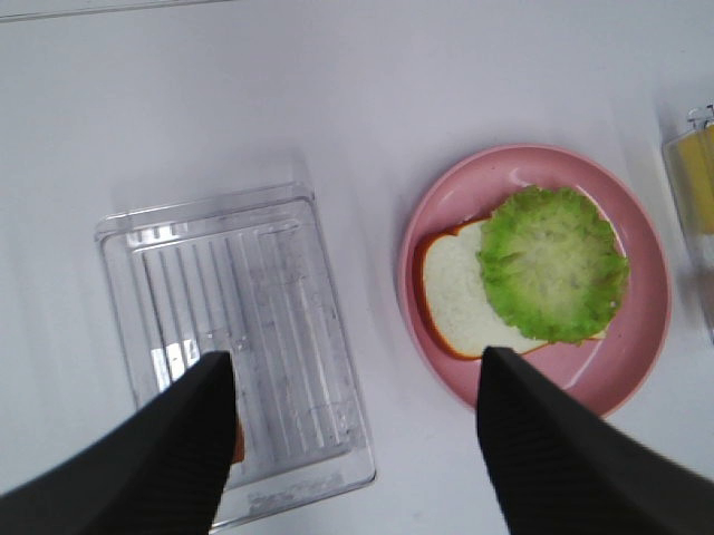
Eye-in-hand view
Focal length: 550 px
the plate at 600,372 camera distance:
16.6 inches
the plate at 600,372 sideways distance from gripper:
7.5 inches to the right
